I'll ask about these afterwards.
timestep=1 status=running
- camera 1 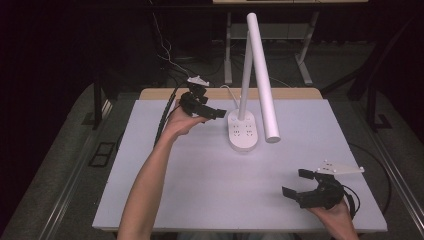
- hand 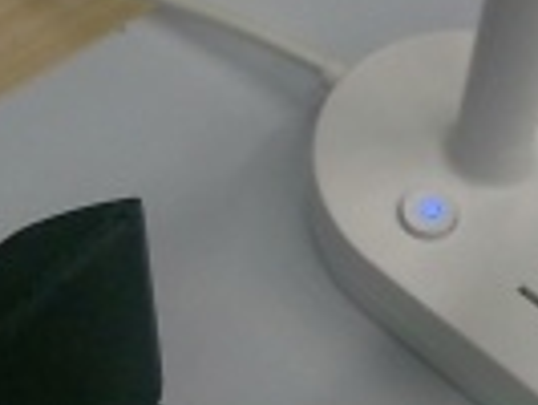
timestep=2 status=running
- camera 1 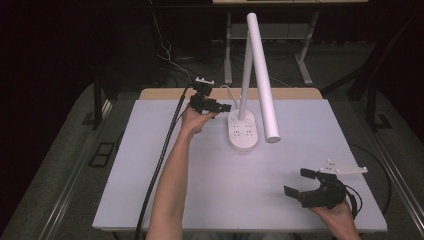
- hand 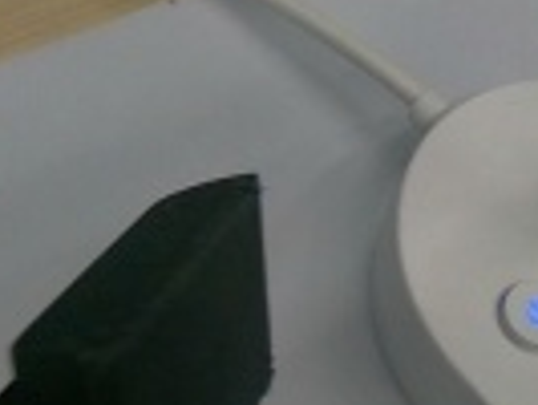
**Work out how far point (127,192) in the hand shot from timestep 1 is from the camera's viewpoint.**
About 0.282 metres

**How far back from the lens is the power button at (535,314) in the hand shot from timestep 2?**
About 0.177 metres

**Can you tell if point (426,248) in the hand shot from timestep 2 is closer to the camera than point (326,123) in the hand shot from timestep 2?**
Yes

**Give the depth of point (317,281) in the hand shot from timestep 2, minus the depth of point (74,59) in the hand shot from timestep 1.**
-0.099 metres

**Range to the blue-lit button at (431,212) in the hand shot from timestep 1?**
About 0.235 metres

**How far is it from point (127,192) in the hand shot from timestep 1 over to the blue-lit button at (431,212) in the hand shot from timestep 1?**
About 0.096 metres

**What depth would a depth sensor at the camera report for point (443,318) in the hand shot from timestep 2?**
About 0.178 metres

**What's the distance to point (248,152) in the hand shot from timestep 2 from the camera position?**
About 0.230 metres

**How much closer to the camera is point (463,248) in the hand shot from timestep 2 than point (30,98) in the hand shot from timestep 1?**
0.116 metres

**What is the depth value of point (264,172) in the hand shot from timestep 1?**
About 0.284 metres

